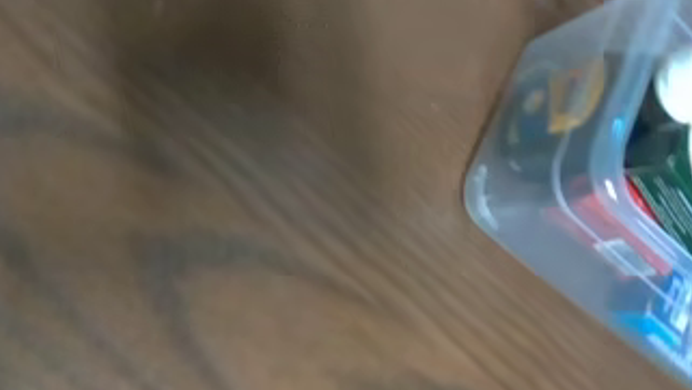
Prompt: depth from camera for the point at (654, 87)
Use mm.
Response: 276 millimeters

Prompt: Depth reading at the point at (87, 50)? Use mm.
Response: 264 millimeters

Prompt: Estimate the camera's range to the point at (95, 311). Use mm.
Response: 253 millimeters

Prompt: the depth at the point at (136, 268)? Use mm.
Response: 262 millimeters

Prompt: Depth to the point at (637, 218), please. Use mm.
Response: 261 millimeters

Prompt: How far off is the point at (203, 287) from whoever took this picture? Use mm.
Response: 274 millimeters

Prompt: what depth is the point at (236, 143) at
Use mm.
Response: 288 millimeters

